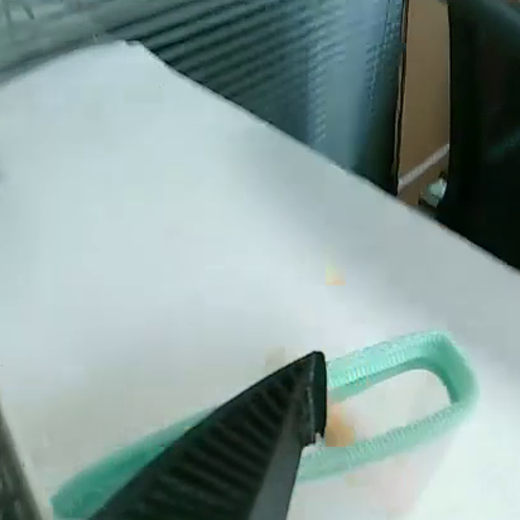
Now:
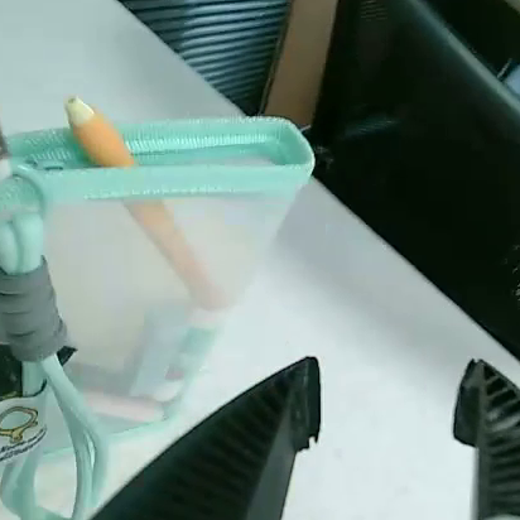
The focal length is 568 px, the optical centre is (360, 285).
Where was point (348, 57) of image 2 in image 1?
[475, 94]
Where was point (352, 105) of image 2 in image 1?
[490, 142]
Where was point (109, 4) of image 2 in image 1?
[232, 110]
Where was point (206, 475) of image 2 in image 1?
on the gripper
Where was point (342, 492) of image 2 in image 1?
out of view
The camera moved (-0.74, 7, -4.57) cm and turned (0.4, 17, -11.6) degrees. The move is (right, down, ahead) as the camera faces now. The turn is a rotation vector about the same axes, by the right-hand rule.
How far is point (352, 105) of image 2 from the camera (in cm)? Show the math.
Match in image 1: (490, 142)
Lens distortion: small
Corrected for the turn = (490, 142) rotated by (-0.4, -17, 11.6) degrees = (345, 162)
Parallax in y = 162 - 105 = 57 px
Pixels from centre = 162 - 285 = -123 px
Depth = (focal length · move down - pixels from centre · move ahead) / parallax = (568 · 7 - (-123) · (-4.57)) / 57 = (3976 - 562.11) / 57 = 3413.89 / 57 = 59.9 cm
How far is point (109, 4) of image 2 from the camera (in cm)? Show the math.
Match in image 1: (232, 110)
Lens distortion: small
Corrected for the turn = (232, 110) rotated by (-0.4, -17, 11.6) degrees = (82, 52)
Parallax in y = 52 - 4 = 48 px
Pixels from centre = 52 - 285 = -233 px
Depth = (focal length · move down - pixels from centre · move ahead) / parallax = (568 · 7 - (-233) · (-4.57)) / 48 = (3976 - 1064.81) / 48 = 2911.19 / 48 = 60.6 cm
